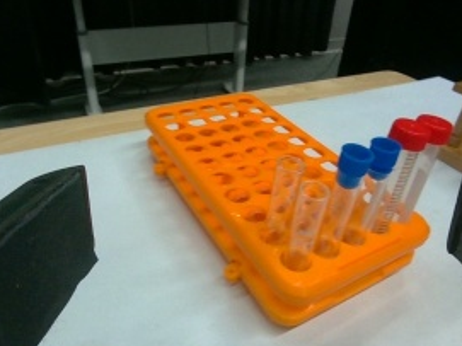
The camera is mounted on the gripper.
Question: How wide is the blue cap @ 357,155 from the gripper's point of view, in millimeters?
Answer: About 14 mm.

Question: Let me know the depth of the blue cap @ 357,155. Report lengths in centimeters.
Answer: About 18.9 cm.

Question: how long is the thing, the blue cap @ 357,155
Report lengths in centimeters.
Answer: About 2.3 cm.

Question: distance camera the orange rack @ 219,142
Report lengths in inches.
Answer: About 12.8 in.

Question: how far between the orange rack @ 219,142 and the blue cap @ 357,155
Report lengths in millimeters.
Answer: About 158 mm.

